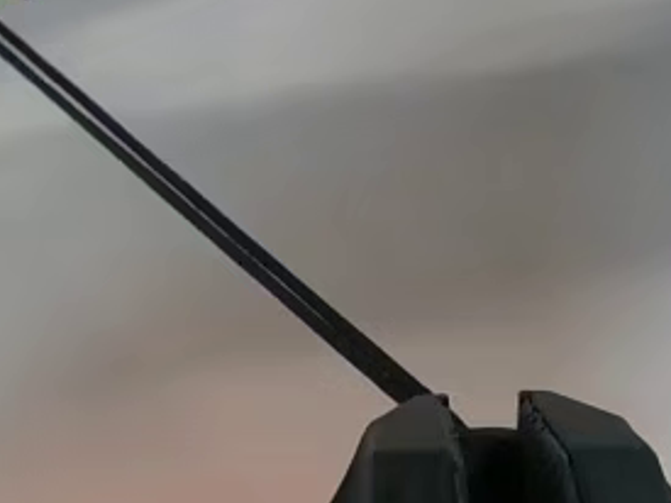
[request] How much farther into the scene does the spot at (628, 220) lie than the spot at (408, 479)? Roughly is fine.
[reply] 13 centimetres.
[request] Please tell me the depth of the spot at (362, 457) as seen from the camera. Roughly is fine.
[reply] 8 centimetres.
[request] Tell me the distance from the viewpoint to the spot at (662, 303). Roughly is fine.
[reply] 19 centimetres.
